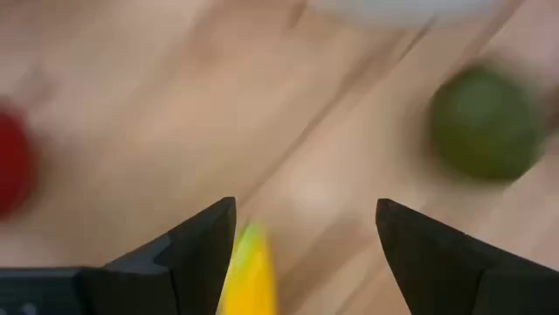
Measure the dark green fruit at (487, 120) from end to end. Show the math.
Real size ≈ 6.8 cm
Edge pixels: (487, 66), (487, 178)
Size in pixels = 178 − 66 = 112 px
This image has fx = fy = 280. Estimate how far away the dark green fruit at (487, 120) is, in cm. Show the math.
Distance from the camera = focal length × real size / size in pixels = 280 × 6.8 / 112 = 17.0 cm
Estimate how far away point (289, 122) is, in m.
0.195
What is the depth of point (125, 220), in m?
0.173
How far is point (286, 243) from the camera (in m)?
0.184
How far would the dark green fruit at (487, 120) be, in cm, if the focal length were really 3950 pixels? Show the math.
Distance from the camera = focal length × real size / size in pixels = 3950 × 6.8 / 112 = 239.8 cm
